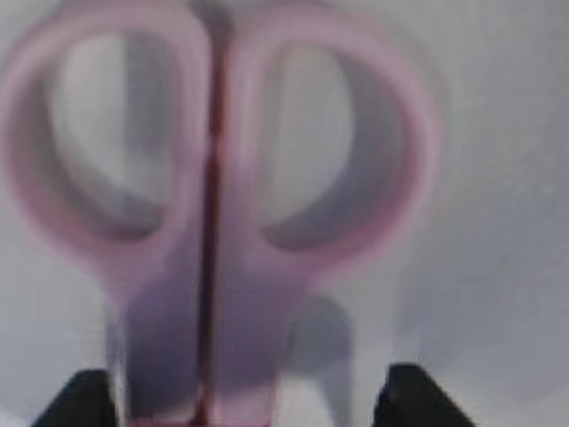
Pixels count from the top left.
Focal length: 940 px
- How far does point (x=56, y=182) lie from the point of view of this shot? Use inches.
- 4.5 inches.
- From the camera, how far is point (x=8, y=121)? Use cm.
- 11.0 centimeters.
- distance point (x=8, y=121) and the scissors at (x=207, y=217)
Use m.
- 0.027 meters.
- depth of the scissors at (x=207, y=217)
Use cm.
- 11.6 centimeters.
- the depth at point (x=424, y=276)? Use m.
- 0.121 meters.
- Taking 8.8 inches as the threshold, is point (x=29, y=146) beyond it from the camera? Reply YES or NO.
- NO.
